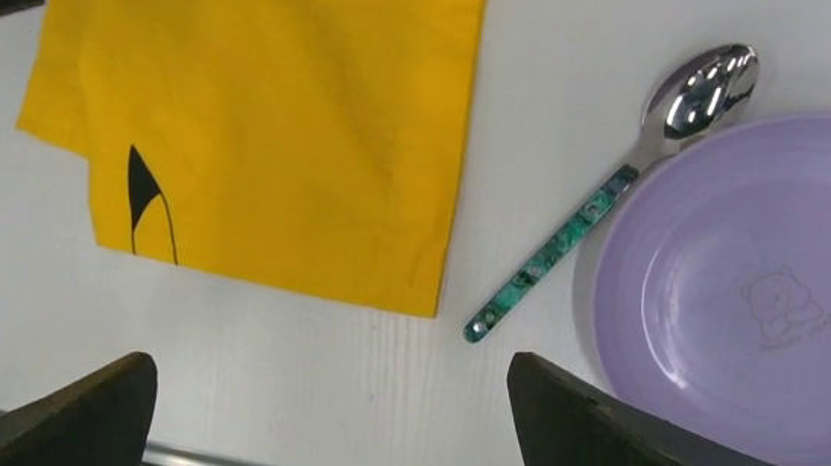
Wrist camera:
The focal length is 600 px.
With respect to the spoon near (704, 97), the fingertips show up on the left side of the frame.
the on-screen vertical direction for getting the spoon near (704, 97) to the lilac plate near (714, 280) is down
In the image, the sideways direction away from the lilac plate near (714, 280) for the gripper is left.
